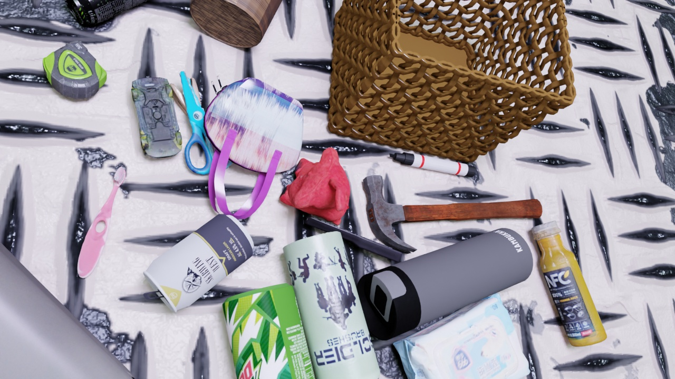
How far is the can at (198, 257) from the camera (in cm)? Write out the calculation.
Opposite edges: (160, 292), (243, 226)
Actual size parallel to the image plane ≈ 12.1 cm
Size in the image = sqrt((243 - 160)^2 + (292 - 226)^2) = 106 px
Focal length ≈ 480 px
Distance from the camera = focal length * actual size / size in the image = 480 * 12.1 / 106 = 54.8 cm
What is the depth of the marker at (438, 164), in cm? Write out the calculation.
Opposite edges: (389, 155), (476, 171)
Actual size parallel to the image plane ≈ 13.5 cm
Size in the image = sqrt((476 - 389)^2 + (171 - 155)^2) = 88 px
Distance from the camera = focal length * actual size / size in the image = 480 * 13.5 / 88 = 73.6 cm
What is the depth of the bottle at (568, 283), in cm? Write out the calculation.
Opposite edges: (542, 224), (590, 345)
Actual size parallel to the image plane ≈ 20.0 cm
Size in the image = sqrt((590 - 542)^2 + (345 - 224)^2) = 130 px
Distance from the camera = focal length * actual size / size in the image = 480 * 20.0 / 130 = 73.8 cm
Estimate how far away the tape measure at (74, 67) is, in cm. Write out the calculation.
Opposite edges: (55, 51), (93, 96)
Actual size parallel to the image plane ≈ 7.1 cm
Size in the image = sqrt((93 - 55)^2 + (96 - 51)^2) = 59 px
Distance from the camera = focal length * actual size / size in the image = 480 * 7.1 / 59 = 57.8 cm
